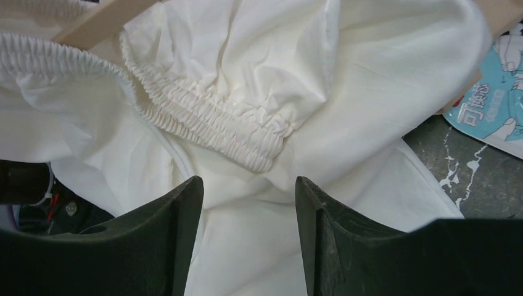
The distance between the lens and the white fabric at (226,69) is 21.1 centimeters.
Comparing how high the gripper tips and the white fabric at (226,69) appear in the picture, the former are lower.
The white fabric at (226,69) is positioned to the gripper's left.
